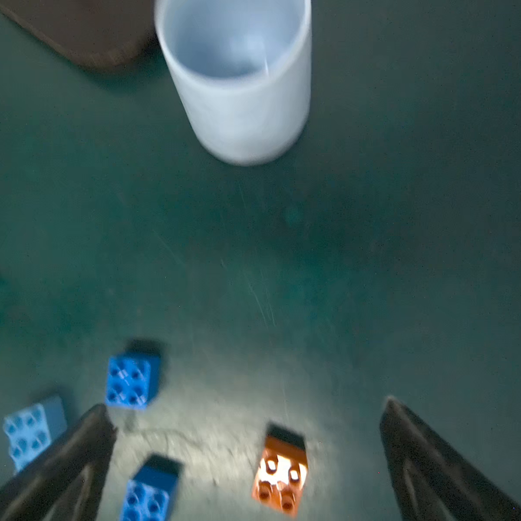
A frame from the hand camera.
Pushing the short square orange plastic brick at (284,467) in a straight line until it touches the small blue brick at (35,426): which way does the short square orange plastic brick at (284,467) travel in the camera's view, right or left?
left
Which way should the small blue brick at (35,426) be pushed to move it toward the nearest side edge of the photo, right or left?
left
